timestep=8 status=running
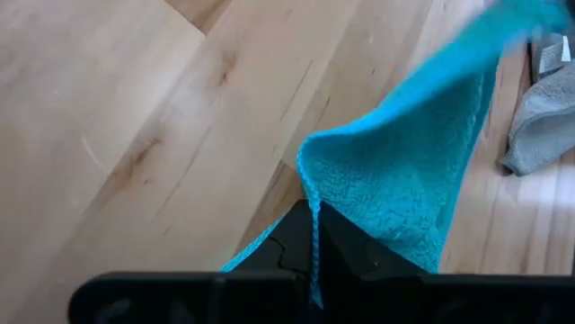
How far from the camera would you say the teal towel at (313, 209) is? approximately 9.6 cm
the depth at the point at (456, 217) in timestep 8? approximately 16.8 cm
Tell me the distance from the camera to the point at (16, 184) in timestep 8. approximately 6.2 cm
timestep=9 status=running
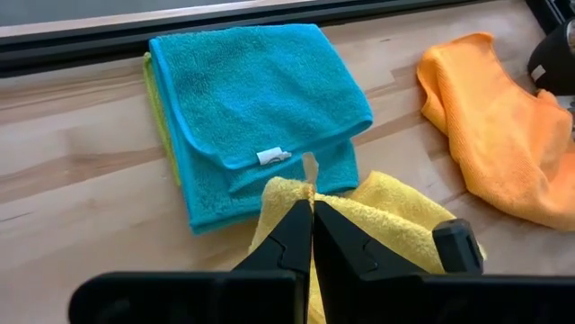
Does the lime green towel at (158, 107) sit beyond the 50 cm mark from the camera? nope
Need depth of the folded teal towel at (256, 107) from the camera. approximately 23.4 cm
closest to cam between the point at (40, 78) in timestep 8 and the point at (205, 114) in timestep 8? the point at (40, 78) in timestep 8
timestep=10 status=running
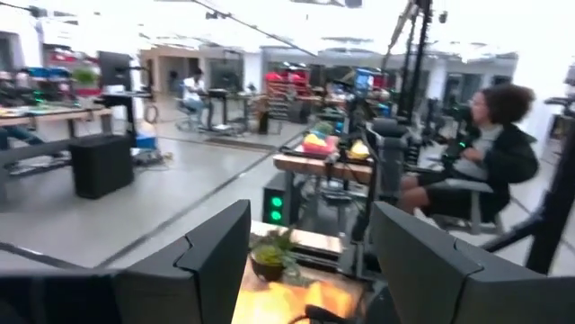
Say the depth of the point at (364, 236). approximately 72.6 cm
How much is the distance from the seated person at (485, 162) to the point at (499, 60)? approximately 400.4 cm
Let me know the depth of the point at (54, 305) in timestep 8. approximately 6.6 cm
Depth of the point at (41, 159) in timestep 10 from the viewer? approximately 343.1 cm
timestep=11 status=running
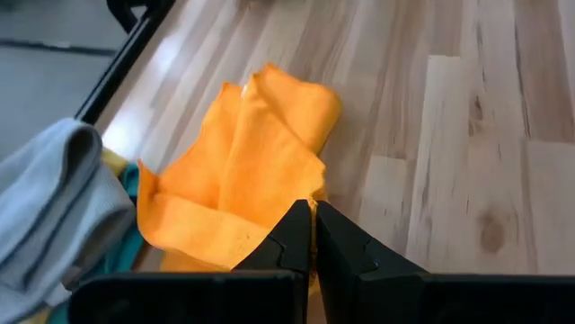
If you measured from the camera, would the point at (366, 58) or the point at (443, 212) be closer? the point at (443, 212)
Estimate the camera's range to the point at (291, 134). approximately 29.4 cm
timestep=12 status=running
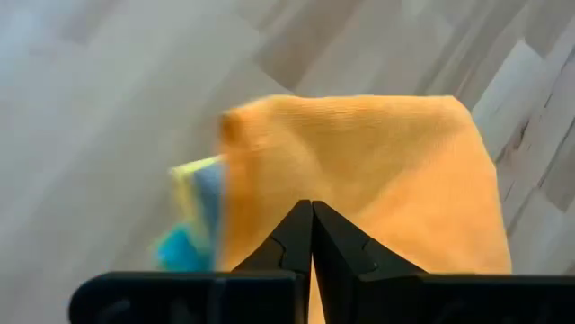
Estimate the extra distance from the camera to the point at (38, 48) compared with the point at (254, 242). approximately 3.4 cm
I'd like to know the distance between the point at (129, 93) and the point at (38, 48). approximately 6.0 cm
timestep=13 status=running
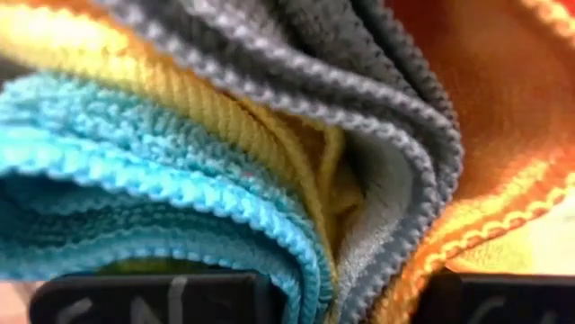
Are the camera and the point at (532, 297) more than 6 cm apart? nope
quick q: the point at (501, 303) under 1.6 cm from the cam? nope
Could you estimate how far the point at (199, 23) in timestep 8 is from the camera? approximately 8.5 cm
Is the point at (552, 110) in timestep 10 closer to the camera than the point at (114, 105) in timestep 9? nope
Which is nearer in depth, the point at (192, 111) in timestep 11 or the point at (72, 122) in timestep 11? the point at (72, 122) in timestep 11
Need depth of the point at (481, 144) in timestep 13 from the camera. approximately 8.1 cm
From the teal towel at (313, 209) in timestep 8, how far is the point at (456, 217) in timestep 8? approximately 11.7 cm
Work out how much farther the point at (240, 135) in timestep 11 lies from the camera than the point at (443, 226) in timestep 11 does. approximately 5.1 cm
